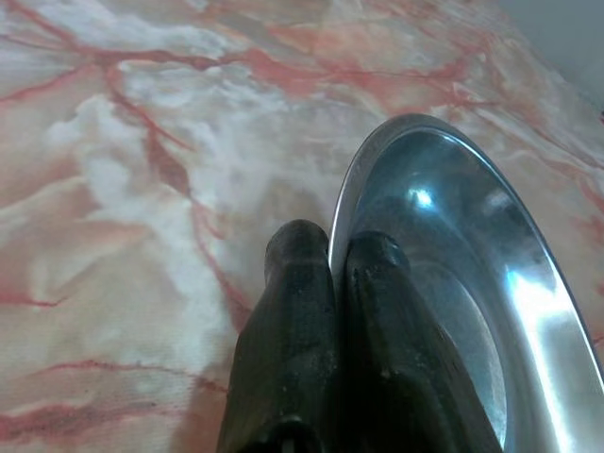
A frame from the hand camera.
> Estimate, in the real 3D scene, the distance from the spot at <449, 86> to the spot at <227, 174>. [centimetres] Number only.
27.4
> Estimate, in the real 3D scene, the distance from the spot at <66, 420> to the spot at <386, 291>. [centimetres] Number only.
10.9
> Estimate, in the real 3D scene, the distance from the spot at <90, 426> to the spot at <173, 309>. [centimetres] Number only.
4.5
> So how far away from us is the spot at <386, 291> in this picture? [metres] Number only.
0.070
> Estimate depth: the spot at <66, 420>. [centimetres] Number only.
11.6
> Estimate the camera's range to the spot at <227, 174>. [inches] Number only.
7.9
